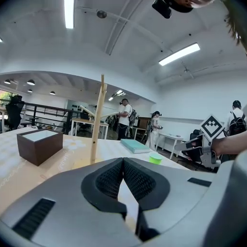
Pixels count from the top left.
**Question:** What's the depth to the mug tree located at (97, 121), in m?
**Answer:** 0.248 meters.

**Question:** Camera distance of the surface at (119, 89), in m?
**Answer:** 2.696 meters.

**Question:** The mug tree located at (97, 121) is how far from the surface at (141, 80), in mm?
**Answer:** 3406 millimeters.

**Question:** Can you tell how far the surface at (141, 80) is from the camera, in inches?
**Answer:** 115.6 inches.

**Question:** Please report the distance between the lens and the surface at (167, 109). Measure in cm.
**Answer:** 306.9 centimeters.

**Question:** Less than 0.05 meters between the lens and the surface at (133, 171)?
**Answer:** No.

